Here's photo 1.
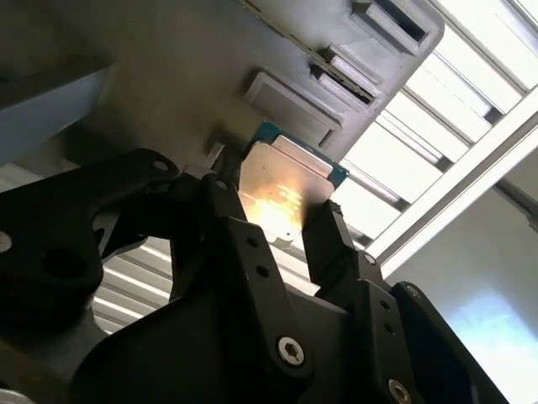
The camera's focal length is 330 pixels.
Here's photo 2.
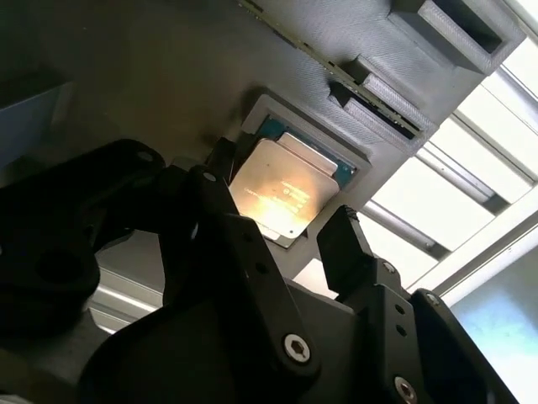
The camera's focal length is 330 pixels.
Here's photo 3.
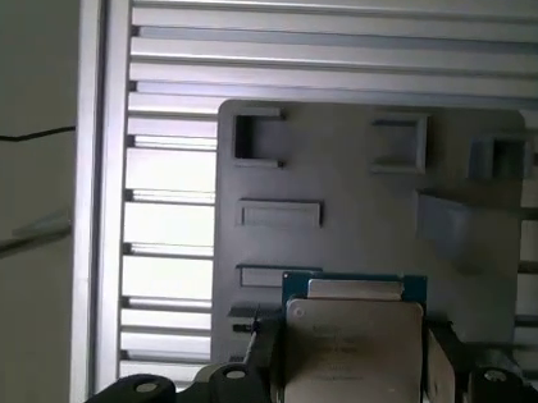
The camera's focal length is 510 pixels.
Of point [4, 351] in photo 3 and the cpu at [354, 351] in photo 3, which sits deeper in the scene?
point [4, 351] in photo 3

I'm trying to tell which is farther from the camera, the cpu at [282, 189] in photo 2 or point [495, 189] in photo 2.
point [495, 189] in photo 2

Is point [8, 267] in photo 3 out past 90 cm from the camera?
Yep.

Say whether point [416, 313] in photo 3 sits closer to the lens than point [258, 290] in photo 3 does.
Yep.

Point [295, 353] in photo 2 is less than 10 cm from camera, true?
Yep.

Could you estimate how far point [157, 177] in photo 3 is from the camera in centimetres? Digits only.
37.7

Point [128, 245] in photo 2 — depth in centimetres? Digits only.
18.1

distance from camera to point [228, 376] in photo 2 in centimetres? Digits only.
6.2

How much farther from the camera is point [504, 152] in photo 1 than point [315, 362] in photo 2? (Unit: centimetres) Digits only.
15.8

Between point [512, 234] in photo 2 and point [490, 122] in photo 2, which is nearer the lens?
point [490, 122] in photo 2

